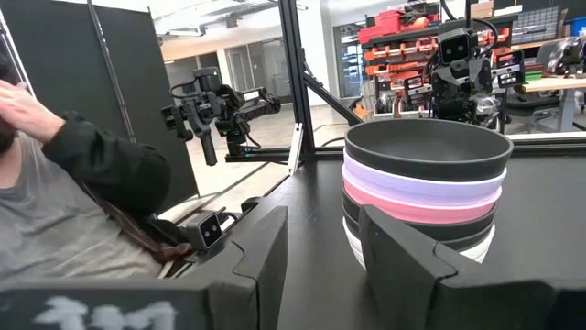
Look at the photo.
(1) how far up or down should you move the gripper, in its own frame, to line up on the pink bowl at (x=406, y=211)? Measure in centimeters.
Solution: Shift 6.4 centimeters down.
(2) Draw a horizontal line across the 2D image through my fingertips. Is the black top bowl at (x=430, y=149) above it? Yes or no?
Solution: Yes.
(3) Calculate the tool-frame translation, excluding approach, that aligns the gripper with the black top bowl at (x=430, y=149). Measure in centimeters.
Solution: Go 14.4 centimeters right and 4.3 centimeters down.
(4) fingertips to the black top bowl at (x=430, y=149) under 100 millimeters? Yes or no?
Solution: No
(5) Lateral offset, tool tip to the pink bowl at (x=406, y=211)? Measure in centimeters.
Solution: Best guess: 8.2 centimeters right.
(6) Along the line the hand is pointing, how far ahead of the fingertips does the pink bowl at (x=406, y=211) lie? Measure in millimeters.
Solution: Around 121 millimeters forward.
